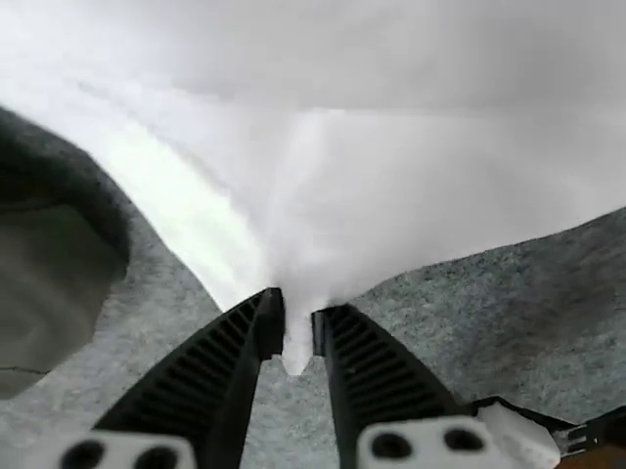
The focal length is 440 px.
Distance of the spot at <294, 123> from the lens? Answer: 12.2 centimetres
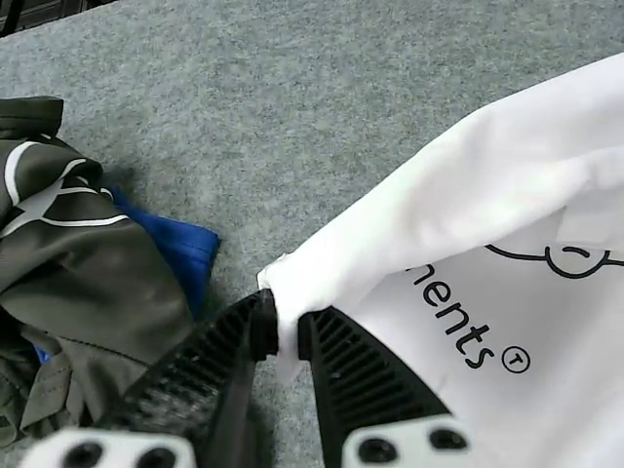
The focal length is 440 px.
Distance of the spot at <598, 437> from the lens? Answer: 16.4 centimetres
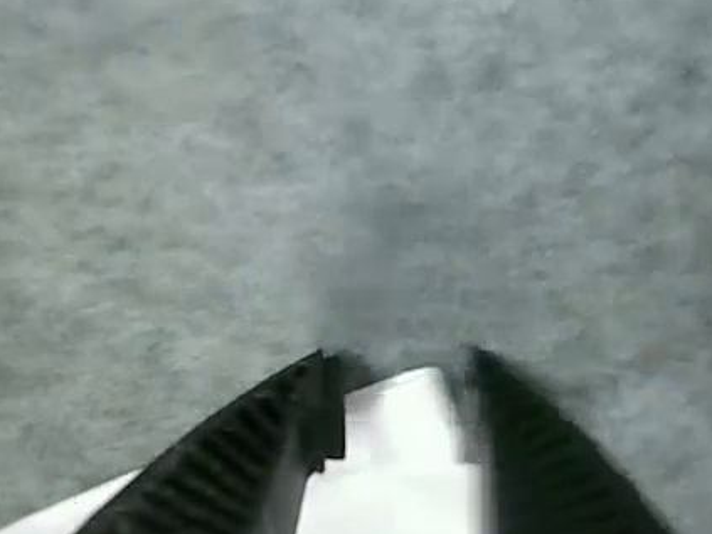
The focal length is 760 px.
Distance of the spot at <633, 344> from the lens? Answer: 12.5 centimetres
